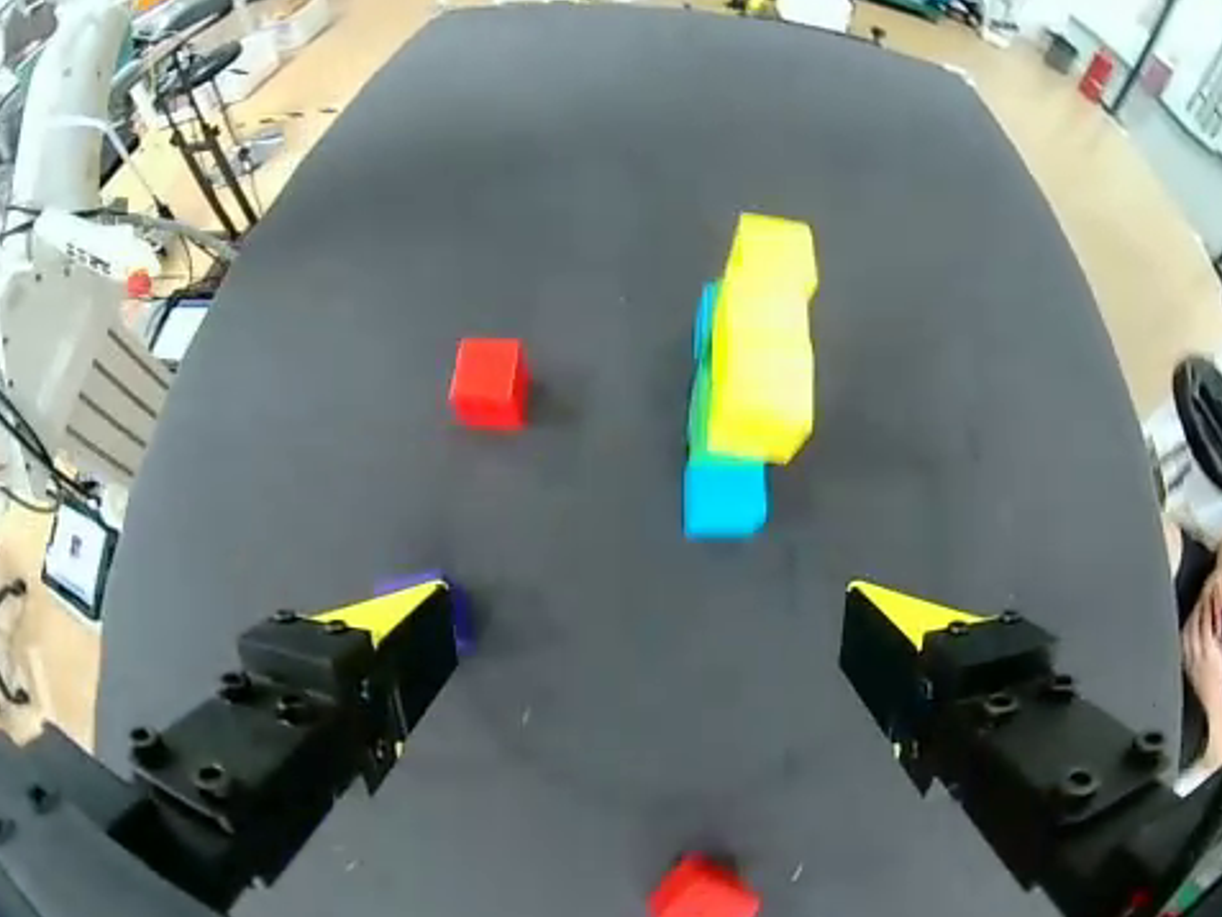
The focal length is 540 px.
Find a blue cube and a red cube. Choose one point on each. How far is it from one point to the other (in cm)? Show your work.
Blue cube: pixel (728, 495), depth ≈ 21.3 cm
Red cube: pixel (488, 380), depth ≈ 22.9 cm
Offset across the image ≈ 11.3 cm
Depth offset = 22.9 - 21.3 = 1.6 cm
Distance = √(offset across the image² + depth offset²) = √(11.3² + 1.6²) = 11.4 cm
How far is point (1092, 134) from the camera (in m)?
2.23
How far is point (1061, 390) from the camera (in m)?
0.29
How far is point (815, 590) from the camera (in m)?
0.23
